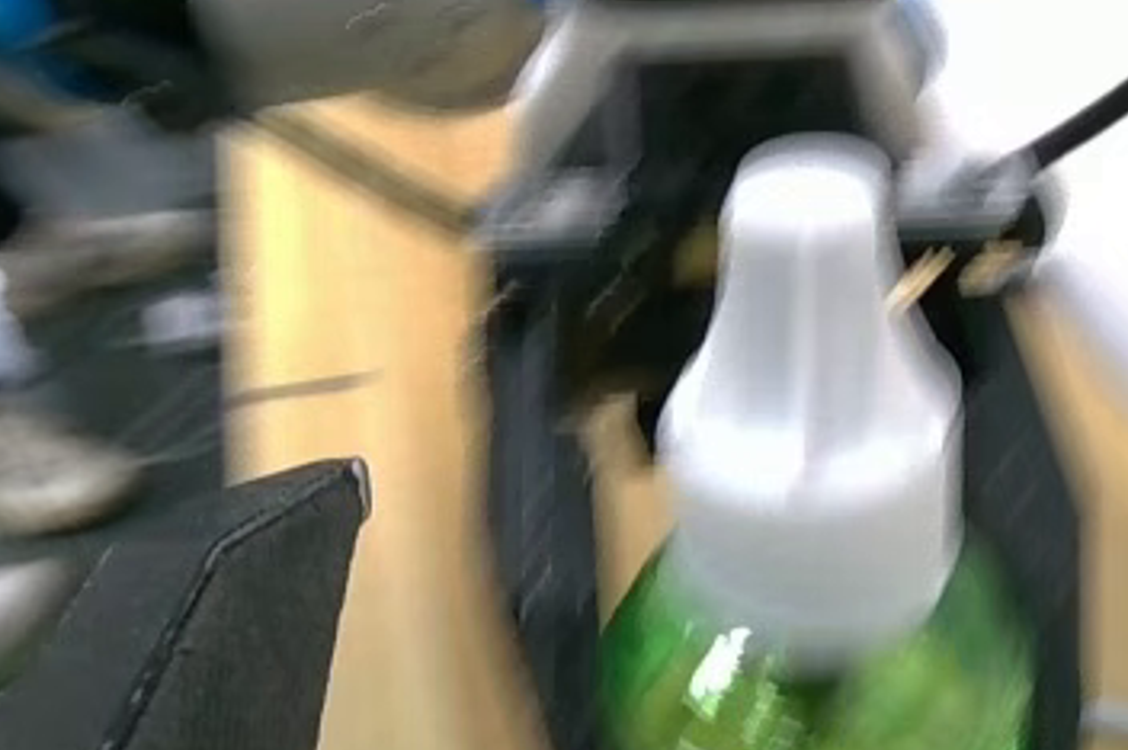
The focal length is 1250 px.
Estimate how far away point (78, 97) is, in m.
0.245
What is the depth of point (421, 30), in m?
0.241
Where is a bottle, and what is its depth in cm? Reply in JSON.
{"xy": [815, 668], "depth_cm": 11.4}
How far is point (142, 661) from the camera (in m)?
0.067
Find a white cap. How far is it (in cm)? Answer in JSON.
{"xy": [815, 408], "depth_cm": 10.3}
